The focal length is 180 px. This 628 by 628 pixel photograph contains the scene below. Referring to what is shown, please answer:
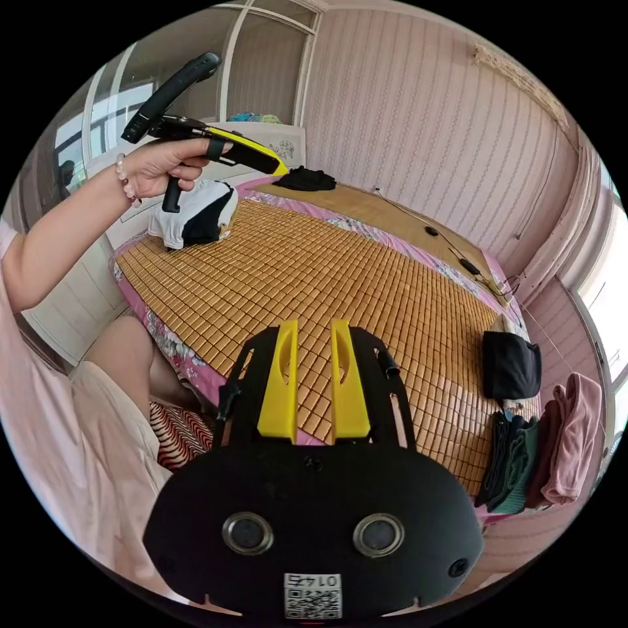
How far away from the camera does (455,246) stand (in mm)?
1182

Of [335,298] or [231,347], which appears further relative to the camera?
[335,298]

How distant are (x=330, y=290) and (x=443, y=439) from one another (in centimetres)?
58.0

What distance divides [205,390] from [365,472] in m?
0.459

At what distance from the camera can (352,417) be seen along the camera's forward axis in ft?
0.204

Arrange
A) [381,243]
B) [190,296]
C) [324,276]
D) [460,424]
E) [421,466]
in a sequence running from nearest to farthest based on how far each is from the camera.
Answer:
[421,466] < [460,424] < [190,296] < [324,276] < [381,243]

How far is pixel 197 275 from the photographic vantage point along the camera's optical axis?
0.568m

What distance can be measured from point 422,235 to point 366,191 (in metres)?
0.857

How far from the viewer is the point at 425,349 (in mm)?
526

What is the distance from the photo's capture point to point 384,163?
1282 millimetres

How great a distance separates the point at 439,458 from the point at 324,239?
3.110ft

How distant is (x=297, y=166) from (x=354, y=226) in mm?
1365

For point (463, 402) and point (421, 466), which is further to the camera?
point (463, 402)

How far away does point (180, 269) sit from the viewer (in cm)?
57.6

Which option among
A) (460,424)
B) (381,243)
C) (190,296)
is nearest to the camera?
(460,424)

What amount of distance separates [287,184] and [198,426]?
1.709 meters

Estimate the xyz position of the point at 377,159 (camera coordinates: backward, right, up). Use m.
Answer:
(-1.281, 0.581, 1.523)

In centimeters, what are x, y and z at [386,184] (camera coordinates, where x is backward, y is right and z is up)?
(-143.2, 69.9, 133.4)

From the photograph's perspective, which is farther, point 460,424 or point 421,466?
point 460,424

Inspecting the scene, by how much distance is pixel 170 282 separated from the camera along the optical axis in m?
0.529

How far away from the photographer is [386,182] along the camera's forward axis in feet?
4.675

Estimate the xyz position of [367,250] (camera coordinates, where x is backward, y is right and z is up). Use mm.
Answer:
(-833, 252, 333)

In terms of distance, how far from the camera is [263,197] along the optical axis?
3.551 feet
